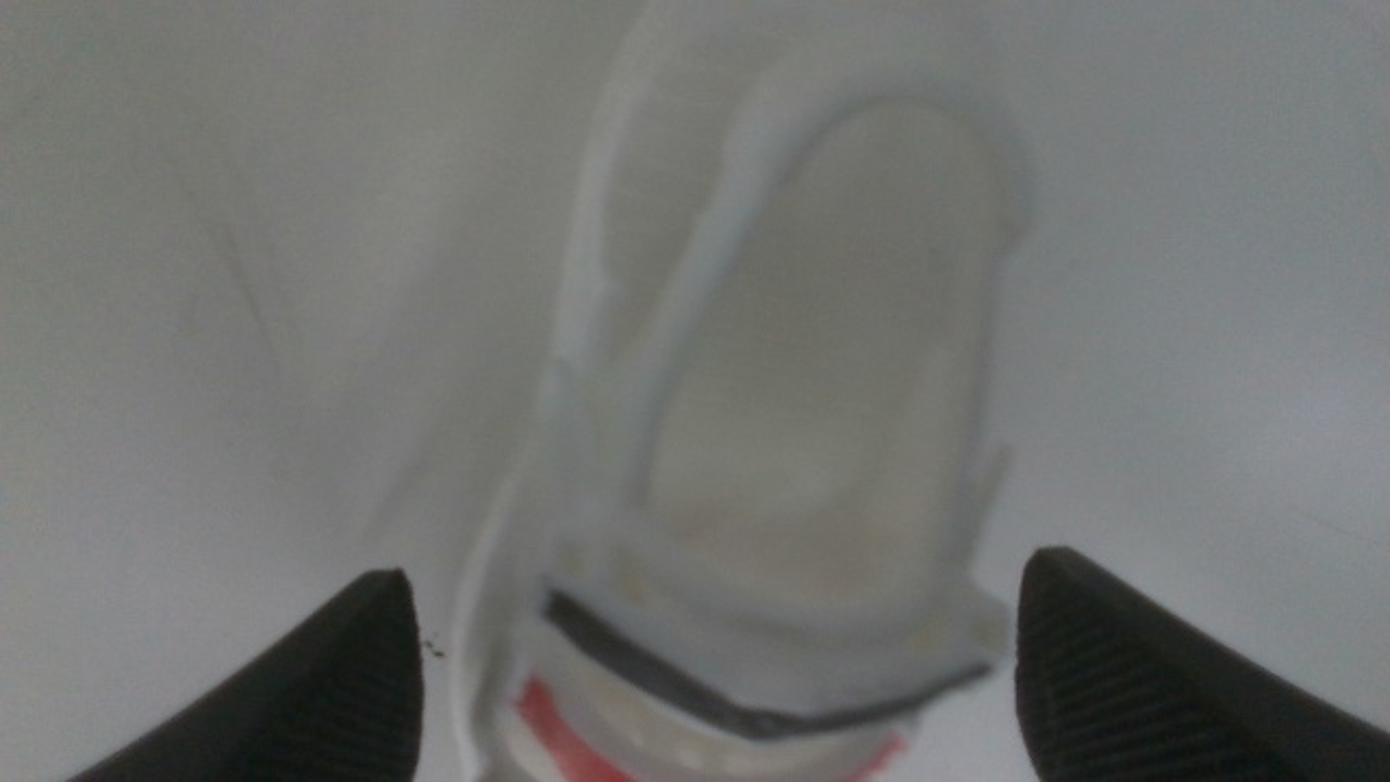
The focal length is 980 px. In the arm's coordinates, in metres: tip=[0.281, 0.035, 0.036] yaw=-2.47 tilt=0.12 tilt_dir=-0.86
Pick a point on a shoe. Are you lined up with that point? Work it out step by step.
Shoe: at (793, 413)
Where the gripper would land: (730, 541)
Error right in the picture: about 0.010 m
Error up in the picture: about 0.019 m
Picture right, in the arm's axes = (cos(yaw), sin(yaw)) = (cos(-2.47), sin(-2.47)) = (-0.783, -0.622)
Picture up, in the arm's axes = (-sin(yaw), cos(yaw)) = (0.622, -0.783)
Move = error right * picture right + error up * picture up = 0.010 * (-0.783, -0.622) + 0.019 * (0.622, -0.783) = (0.004, -0.021) m
Goal = tip + move = (0.281, 0.035) + (0.004, -0.021) = (0.285, 0.014) m
Distance to move = sqrt(0.004^2 + (-0.021)^2) = 0.021 m
Lined up (within 0.02 m)? 0.021 >= 0.02, so no
